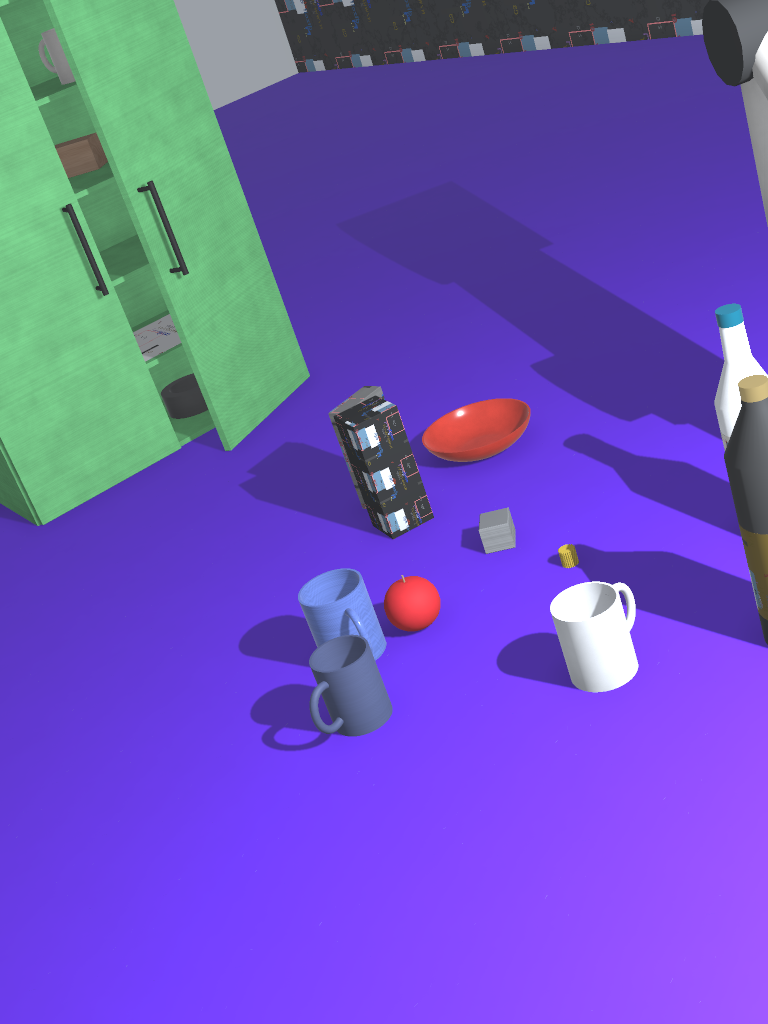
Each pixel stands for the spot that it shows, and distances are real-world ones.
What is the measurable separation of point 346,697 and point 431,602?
213mm

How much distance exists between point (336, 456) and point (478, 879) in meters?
1.122

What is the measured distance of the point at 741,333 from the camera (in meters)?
1.586

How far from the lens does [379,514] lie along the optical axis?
2.006 metres

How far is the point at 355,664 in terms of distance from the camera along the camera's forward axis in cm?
156.1

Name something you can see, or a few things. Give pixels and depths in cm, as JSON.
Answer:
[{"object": "gear", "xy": [568, 556], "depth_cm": 177.4}, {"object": "mug", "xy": [342, 611], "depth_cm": 168.8}]

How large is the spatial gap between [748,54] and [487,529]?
0.688m

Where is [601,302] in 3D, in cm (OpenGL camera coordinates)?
(41.4, 39.9, -258.9)

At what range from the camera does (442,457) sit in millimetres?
2133

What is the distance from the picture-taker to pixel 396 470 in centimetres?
197.4

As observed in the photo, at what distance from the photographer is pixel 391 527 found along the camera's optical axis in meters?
1.997

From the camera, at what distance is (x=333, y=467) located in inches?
90.62

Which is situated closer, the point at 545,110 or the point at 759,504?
the point at 759,504

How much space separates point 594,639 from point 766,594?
190 millimetres

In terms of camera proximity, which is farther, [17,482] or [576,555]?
[17,482]

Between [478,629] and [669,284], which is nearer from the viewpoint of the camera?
[478,629]

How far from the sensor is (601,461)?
2018 mm

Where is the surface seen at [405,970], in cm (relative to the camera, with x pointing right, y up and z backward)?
(2.0, -42.2, -125.3)
